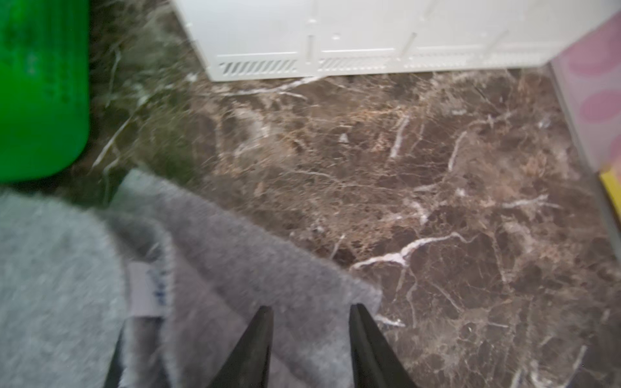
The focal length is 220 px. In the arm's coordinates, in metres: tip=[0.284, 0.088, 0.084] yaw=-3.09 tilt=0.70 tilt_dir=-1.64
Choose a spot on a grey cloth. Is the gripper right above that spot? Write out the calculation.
Grey cloth: at (229, 268)
Spot straight below the gripper: (302, 297)
Gap right in the picture ~ -0.047 m
Gap up in the picture ~ 0.015 m
Picture right, in the arm's axes = (cos(yaw), sin(yaw)) = (cos(-3.09), sin(-3.09)) = (-0.999, -0.052)
Picture up, in the arm's axes = (-sin(yaw), cos(yaw)) = (0.052, -0.999)
Move = gap right * picture right + gap up * picture up = -0.047 * (-0.999, -0.052) + 0.015 * (0.052, -0.999) = (0.048, -0.013) m
New position = tip + move = (0.284, 0.088) + (0.048, -0.013) = (0.332, 0.075) m
Length of the move = sqrt(0.048**2 + (-0.013)**2) = 0.050 m
Lined up (within 0.02 m)? 0.050 >= 0.02, so no
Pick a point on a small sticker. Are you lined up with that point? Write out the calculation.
Small sticker: at (143, 295)
Spot straight below the gripper: (302, 297)
Gap right in the picture ~ -0.088 m
Gap up in the picture ~ 0.004 m
Picture right, in the arm's axes = (cos(yaw), sin(yaw)) = (cos(-3.09), sin(-3.09)) = (-0.999, -0.052)
Picture up, in the arm's axes = (-sin(yaw), cos(yaw)) = (0.052, -0.999)
Move = gap right * picture right + gap up * picture up = -0.088 * (-0.999, -0.052) + 0.004 * (0.052, -0.999) = (0.088, 0.001) m
New position = tip + move = (0.284, 0.088) + (0.088, 0.001) = (0.372, 0.089) m
Length of the move = sqrt(0.088**2 + 0.001**2) = 0.088 m
Lined up (within 0.02 m)? 0.088 >= 0.02, so no
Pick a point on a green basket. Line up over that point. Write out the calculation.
Green basket: at (52, 132)
Spot straight below the gripper: (302, 297)
Gap right in the picture ~ -0.158 m
Gap up in the picture ~ 0.093 m
Picture right, in the arm's axes = (cos(yaw), sin(yaw)) = (cos(-3.09), sin(-3.09)) = (-0.999, -0.052)
Picture up, in the arm's axes = (-sin(yaw), cos(yaw)) = (0.052, -0.999)
Move = gap right * picture right + gap up * picture up = -0.158 * (-0.999, -0.052) + 0.093 * (0.052, -0.999) = (0.163, -0.085) m
New position = tip + move = (0.284, 0.088) + (0.163, -0.085) = (0.447, 0.003) m
Length of the move = sqrt(0.163**2 + (-0.085)**2) = 0.184 m
Already lined up (within 0.02 m)? 0.184 >= 0.02, so no
